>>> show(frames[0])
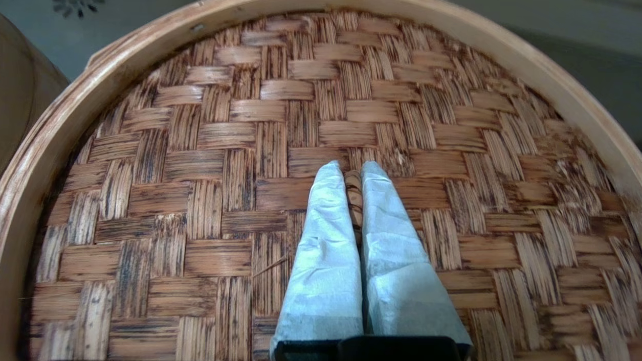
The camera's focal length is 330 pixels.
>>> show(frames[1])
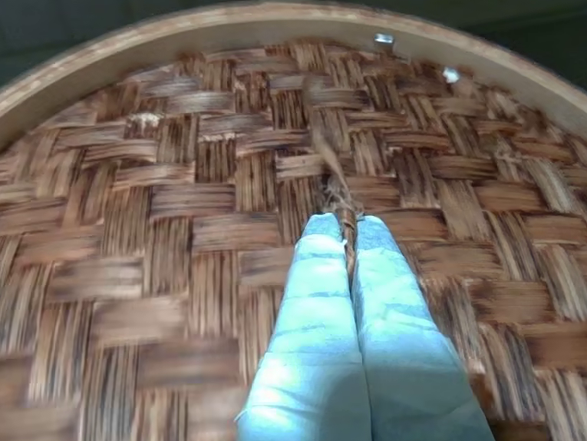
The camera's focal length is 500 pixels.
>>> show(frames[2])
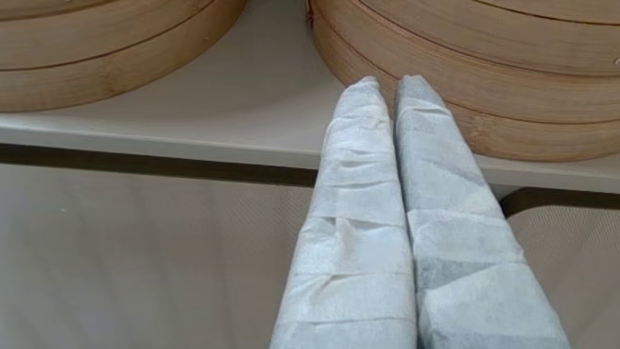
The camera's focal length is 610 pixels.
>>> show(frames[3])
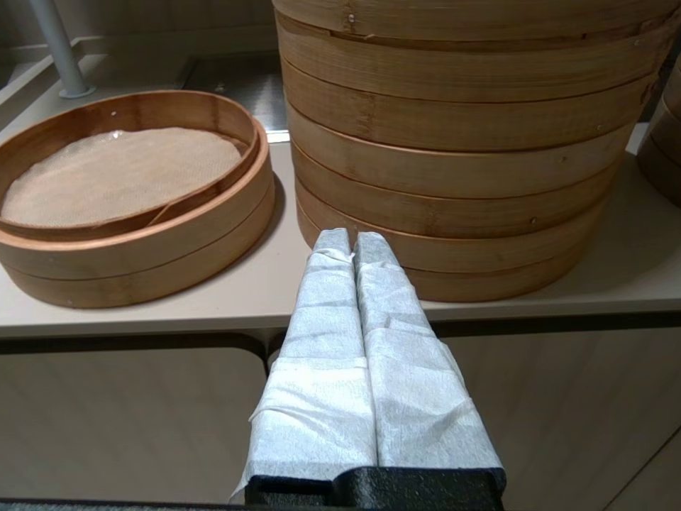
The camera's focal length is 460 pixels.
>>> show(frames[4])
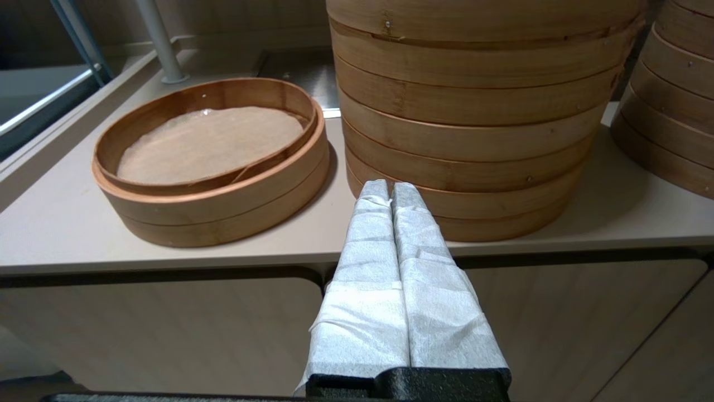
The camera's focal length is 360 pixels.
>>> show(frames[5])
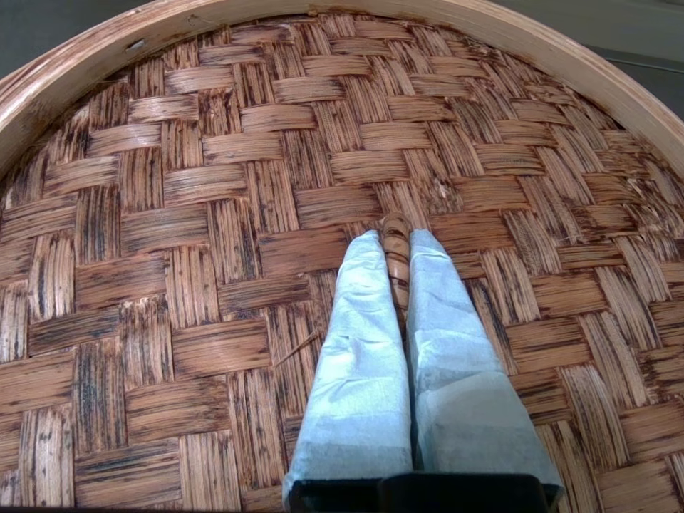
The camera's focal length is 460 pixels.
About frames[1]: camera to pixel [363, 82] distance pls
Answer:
Looks like 18.5 centimeters.
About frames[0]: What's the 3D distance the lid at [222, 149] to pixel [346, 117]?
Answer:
Close to 5.7 centimeters.
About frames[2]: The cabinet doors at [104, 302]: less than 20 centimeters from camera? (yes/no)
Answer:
no
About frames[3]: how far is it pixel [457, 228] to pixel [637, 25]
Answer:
I get 14.6 centimeters.
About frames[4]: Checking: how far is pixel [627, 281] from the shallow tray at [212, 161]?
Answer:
Straight line: 49.5 centimeters.
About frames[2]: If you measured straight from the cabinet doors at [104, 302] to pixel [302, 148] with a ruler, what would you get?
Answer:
24.2 centimeters
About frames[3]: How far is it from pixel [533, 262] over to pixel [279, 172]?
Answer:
About 29.1 centimeters, straight-line.
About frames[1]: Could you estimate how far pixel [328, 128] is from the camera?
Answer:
Maybe 17.2 centimeters.
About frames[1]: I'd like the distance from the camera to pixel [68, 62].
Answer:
The camera is 17.9 centimeters from pixel [68, 62].
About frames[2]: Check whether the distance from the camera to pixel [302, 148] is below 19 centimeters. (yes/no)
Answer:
no
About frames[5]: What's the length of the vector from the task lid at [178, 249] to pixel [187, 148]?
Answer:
Somewhere around 3.7 centimeters.
